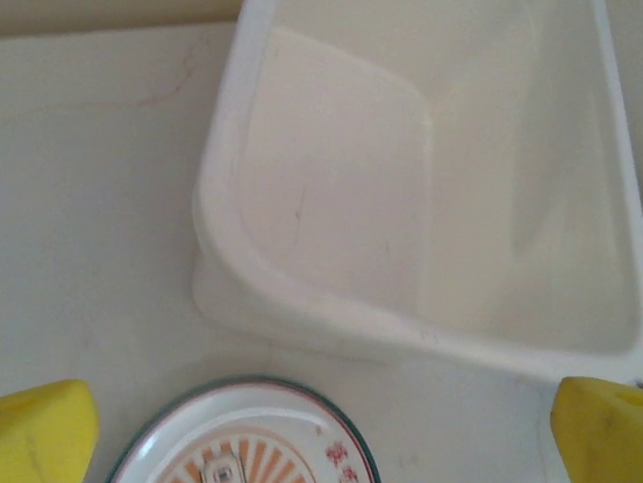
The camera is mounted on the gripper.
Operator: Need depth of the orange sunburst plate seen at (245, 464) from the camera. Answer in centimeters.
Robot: It's roughly 29.4 cm from the lens.
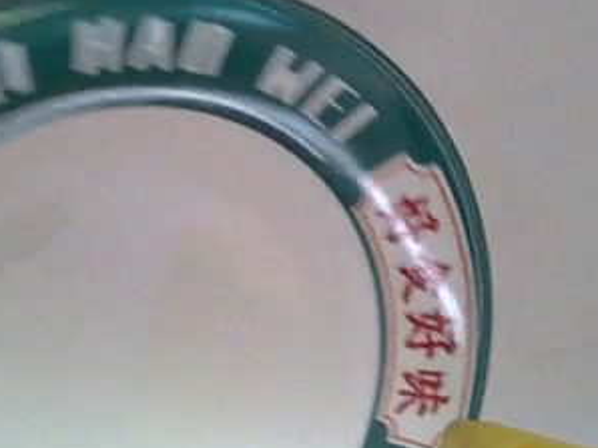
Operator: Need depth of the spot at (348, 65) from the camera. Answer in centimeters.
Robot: It's roughly 17.7 cm from the lens.
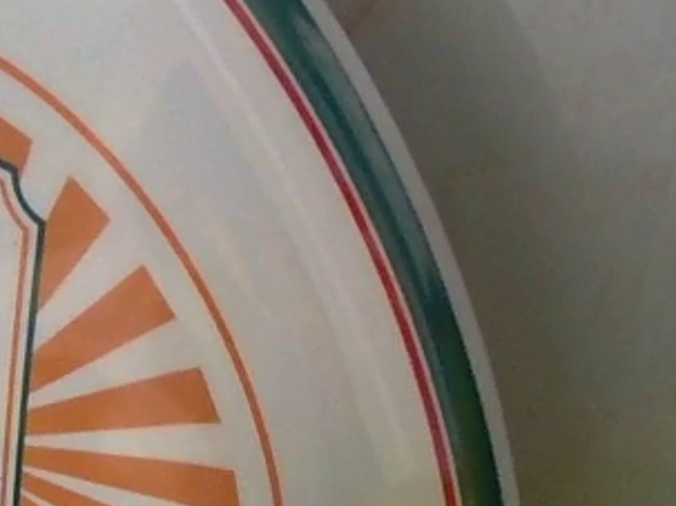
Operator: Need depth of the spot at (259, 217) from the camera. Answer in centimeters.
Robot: It's roughly 8.1 cm from the lens.
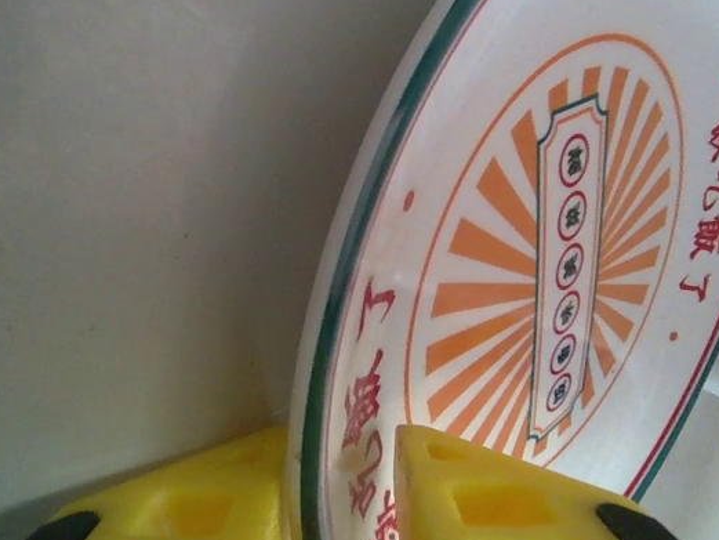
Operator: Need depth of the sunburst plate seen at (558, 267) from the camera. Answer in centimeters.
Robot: It's roughly 11.8 cm from the lens.
